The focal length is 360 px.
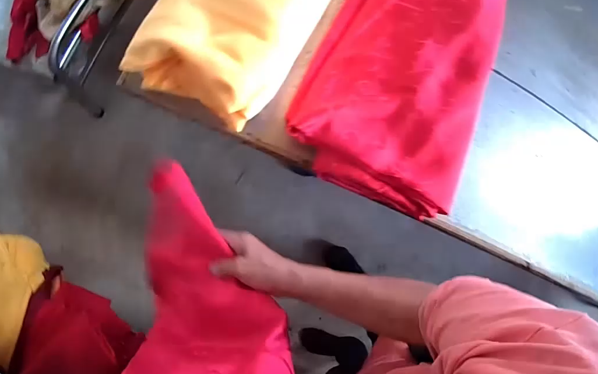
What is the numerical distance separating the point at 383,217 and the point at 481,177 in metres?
0.65

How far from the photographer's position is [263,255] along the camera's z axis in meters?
0.42

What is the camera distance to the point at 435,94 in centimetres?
57.9

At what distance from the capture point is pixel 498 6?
636 millimetres

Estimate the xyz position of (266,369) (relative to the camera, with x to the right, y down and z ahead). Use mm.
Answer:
(-36, 193, 345)

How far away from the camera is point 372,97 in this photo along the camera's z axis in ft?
1.92

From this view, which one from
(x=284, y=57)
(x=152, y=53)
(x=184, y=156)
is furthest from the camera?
(x=184, y=156)

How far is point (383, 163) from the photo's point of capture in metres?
0.56

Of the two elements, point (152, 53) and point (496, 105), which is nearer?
point (152, 53)

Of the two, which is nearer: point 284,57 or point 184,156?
point 284,57

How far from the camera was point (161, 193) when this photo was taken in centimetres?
50.8

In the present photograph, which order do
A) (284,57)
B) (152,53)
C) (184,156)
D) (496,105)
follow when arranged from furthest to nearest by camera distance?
(184,156), (496,105), (284,57), (152,53)

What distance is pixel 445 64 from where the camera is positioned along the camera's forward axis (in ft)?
1.94

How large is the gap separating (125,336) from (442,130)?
1.06 meters

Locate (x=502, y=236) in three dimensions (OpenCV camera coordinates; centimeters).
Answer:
(39.4, 9.4, 61.3)

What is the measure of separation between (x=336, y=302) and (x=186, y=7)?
48.1 cm

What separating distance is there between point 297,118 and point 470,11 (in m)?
0.43

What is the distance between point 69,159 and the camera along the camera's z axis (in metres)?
1.27

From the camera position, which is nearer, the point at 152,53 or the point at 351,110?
the point at 152,53

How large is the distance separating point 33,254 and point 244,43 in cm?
109.0

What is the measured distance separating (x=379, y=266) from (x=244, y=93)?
0.97 m

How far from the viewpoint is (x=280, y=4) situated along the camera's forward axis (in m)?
0.52

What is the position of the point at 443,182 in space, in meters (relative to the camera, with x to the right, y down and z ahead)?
(0.241, -0.009, 0.567)
